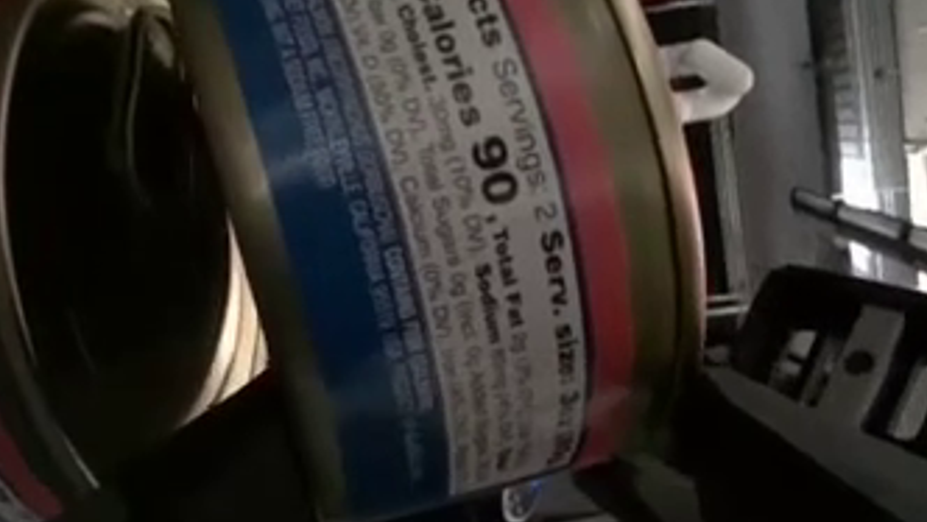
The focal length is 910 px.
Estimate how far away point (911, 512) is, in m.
0.068
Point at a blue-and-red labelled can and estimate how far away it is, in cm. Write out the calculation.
Position in the image: (442, 124)
Edge pixels: (240, 245), (671, 117)
Size in pixels = sqrt((671 - 240)^2 + (245 - 117)^2) = 450 px
True size ≈ 4.6 cm
Distance = focal length * true size / size in pixels = 910 * 4.6 / 450 = 9.3 cm
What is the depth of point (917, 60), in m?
3.870
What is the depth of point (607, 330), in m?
0.098
